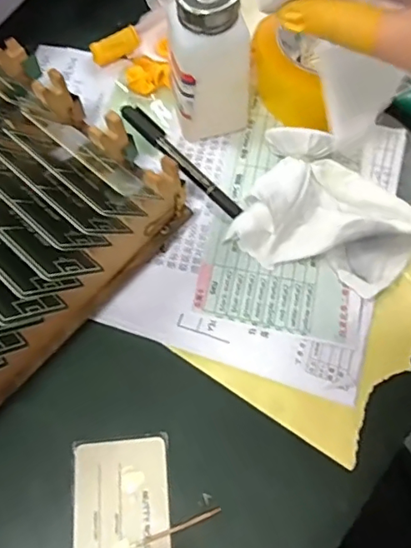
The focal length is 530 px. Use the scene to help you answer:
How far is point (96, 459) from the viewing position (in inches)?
13.27

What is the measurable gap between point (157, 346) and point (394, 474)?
0.256 m

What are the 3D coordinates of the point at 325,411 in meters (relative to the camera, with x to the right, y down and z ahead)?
(0.073, 0.080, 0.345)

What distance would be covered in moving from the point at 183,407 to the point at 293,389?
69 mm

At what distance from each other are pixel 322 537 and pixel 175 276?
0.572 ft

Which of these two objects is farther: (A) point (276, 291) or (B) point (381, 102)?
(A) point (276, 291)

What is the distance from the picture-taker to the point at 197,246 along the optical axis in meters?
0.383

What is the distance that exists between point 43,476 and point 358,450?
0.186 metres

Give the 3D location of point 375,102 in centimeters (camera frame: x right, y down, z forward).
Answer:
(10.4, -10.6, 31.6)

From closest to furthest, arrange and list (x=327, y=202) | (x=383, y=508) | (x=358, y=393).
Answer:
1. (x=358, y=393)
2. (x=327, y=202)
3. (x=383, y=508)

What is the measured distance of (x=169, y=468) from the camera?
336mm

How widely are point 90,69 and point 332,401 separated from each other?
0.322 m

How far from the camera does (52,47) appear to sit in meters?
0.445

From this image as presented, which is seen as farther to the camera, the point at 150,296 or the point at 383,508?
the point at 383,508

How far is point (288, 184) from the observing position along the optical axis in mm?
367

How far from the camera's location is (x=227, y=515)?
0.331 meters

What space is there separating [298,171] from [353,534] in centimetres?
29.9

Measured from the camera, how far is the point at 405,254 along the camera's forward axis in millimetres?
377

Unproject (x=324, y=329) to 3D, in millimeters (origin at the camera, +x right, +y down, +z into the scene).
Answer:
(77, 33, 358)

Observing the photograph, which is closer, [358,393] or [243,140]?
[358,393]

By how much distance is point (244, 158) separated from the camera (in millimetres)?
405

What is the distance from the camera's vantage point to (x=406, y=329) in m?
0.363

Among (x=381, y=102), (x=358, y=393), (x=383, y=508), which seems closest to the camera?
(x=381, y=102)
